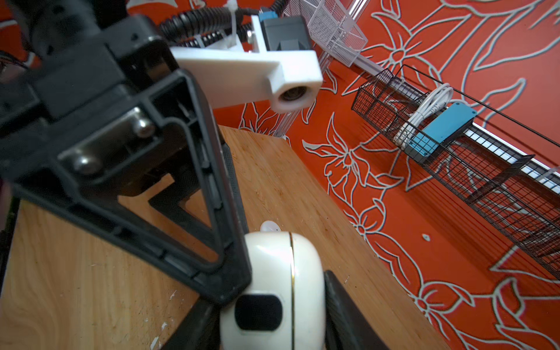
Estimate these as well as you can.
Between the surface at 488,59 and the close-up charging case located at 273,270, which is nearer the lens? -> the close-up charging case located at 273,270
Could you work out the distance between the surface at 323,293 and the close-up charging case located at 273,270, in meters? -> roughly 0.022 m
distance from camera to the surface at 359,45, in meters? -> roughly 0.617 m
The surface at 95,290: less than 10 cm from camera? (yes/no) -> no
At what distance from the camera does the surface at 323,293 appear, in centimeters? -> roughly 8.0 cm
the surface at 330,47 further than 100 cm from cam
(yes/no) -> no
